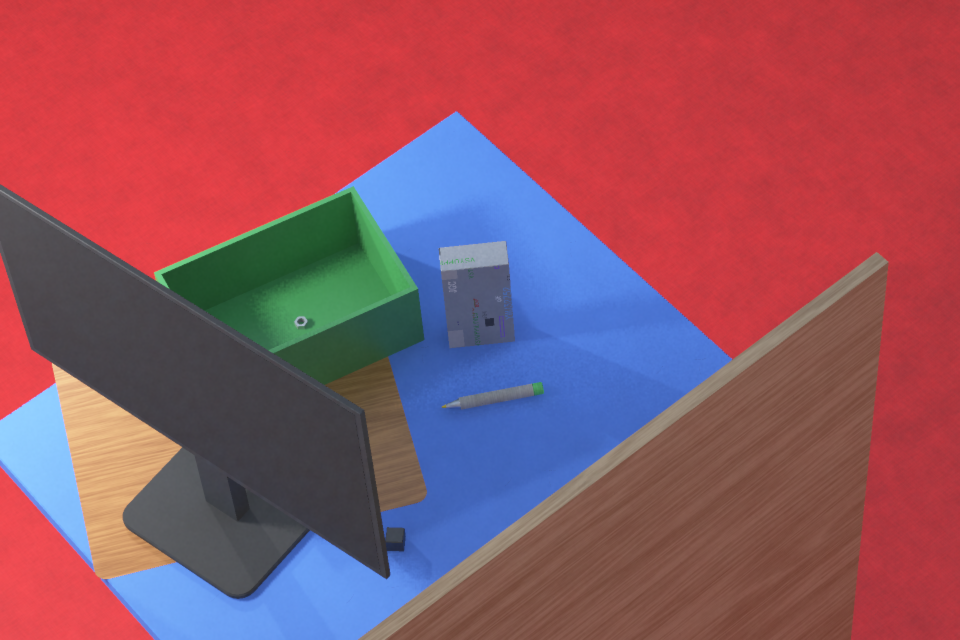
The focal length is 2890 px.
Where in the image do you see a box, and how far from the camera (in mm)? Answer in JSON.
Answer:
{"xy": [477, 294], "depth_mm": 3855}

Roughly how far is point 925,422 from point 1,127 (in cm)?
175.8

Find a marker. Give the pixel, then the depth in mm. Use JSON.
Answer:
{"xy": [496, 396], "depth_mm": 3883}

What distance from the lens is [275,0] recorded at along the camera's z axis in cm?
541.3

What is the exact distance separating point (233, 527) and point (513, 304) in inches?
20.11

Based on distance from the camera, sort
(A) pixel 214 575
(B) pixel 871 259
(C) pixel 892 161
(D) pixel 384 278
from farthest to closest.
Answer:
(C) pixel 892 161 → (D) pixel 384 278 → (A) pixel 214 575 → (B) pixel 871 259

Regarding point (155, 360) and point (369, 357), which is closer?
point (155, 360)

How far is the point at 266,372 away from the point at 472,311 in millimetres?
581

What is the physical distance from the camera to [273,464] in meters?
3.548

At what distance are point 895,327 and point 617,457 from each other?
67.51 inches

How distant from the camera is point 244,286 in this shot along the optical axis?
4.010 m

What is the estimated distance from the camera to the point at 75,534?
3812 mm

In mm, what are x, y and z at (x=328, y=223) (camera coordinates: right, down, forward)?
(-209, -133, 3994)

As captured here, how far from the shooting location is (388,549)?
3767mm

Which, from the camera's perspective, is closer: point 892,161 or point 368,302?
point 368,302

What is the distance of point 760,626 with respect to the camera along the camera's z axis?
3.898 metres

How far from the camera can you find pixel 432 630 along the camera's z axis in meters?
3.232

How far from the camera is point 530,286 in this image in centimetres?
400.5

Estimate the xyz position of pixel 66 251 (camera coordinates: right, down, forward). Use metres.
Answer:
(-0.499, -0.083, 3.492)
